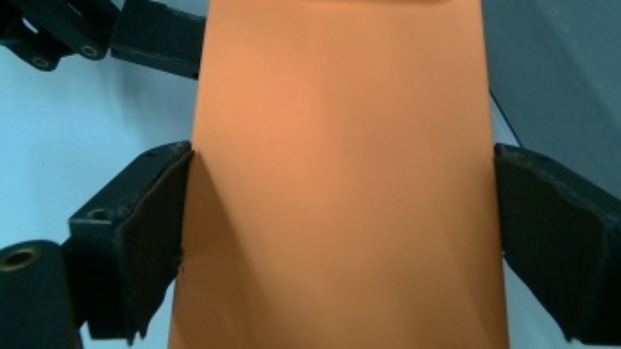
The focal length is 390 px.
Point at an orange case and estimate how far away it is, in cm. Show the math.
Pixel: (340, 244)
Edge pixels: (194, 134), (491, 134)
Size in pixels = 491 − 194 = 297 px
Real size ≈ 6.4 cm
Depth = focal length × real size / size in pixels = 390 × 6.4 / 297 = 8.4 cm
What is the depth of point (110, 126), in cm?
16.9
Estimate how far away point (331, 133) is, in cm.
8.4
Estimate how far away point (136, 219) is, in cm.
6.1
